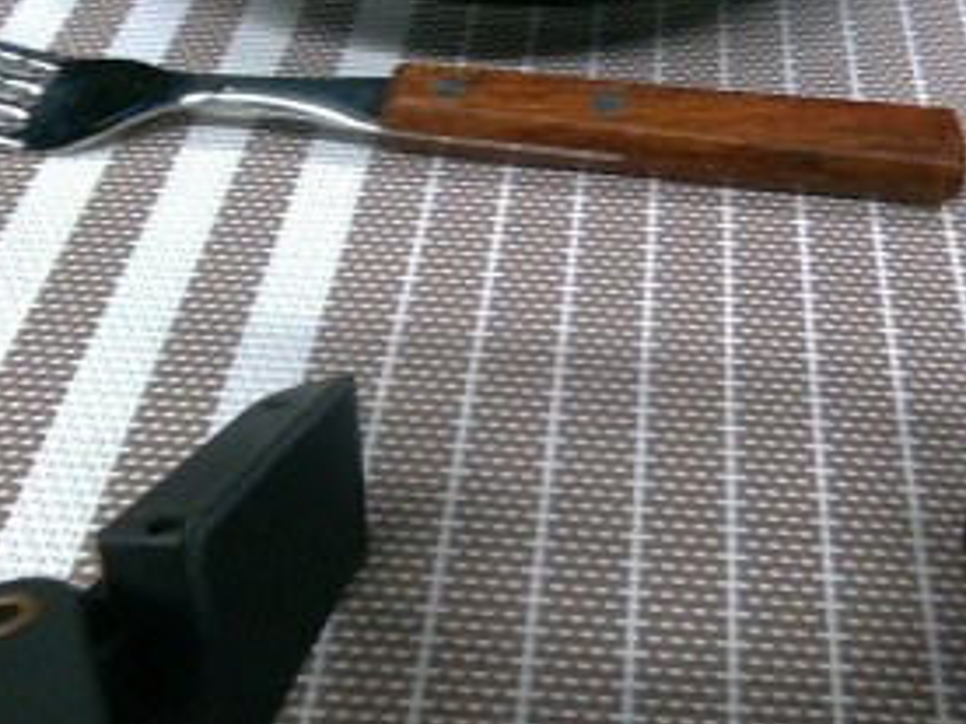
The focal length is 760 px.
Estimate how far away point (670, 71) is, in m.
0.147
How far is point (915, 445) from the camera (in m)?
0.110
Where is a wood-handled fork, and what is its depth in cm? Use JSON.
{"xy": [5, 96], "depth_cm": 13.8}
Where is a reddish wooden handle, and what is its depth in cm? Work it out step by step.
Location: (876, 152)
Edges: (383, 109), (965, 158)
Size in the image = √((965 - 383)² + (158 - 109)²) = 584 px
Physical size ≈ 9.7 cm
Depth = focal length · physical size / size in the image = 760 · 9.7 / 584 = 12.6 cm
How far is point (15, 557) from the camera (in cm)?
9.9
